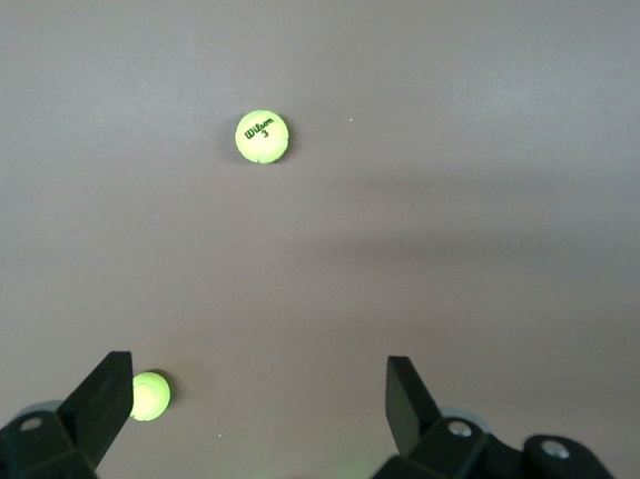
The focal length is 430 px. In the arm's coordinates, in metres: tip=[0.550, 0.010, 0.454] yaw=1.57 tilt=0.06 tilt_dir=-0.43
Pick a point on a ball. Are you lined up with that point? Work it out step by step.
Ball: pixel (263, 133)
Spot straight below the gripper: (288, 214)
Offset right in the picture ~ -0.028 m
Offset up in the picture ~ 0.110 m
Picture right, in the arm's axes = (cos(yaw), sin(yaw)) = (cos(1.57), sin(1.57)) = (0.001, 1.000)
Picture up, in the arm's axes = (-sin(yaw), cos(yaw)) = (-1.000, 0.001)
Move = offset right * picture right + offset up * picture up = -0.028 * (0.001, 1.000) + 0.110 * (-1.000, 0.001) = (-0.110, -0.028) m
Target = tip + move = (0.550, 0.010) + (-0.110, -0.028) = (0.440, -0.018) m
Distance to move = sqrt((-0.110)**2 + (-0.028)**2) = 0.114 m
Lined up (within 0.02 m)? 0.114 >= 0.02, so no
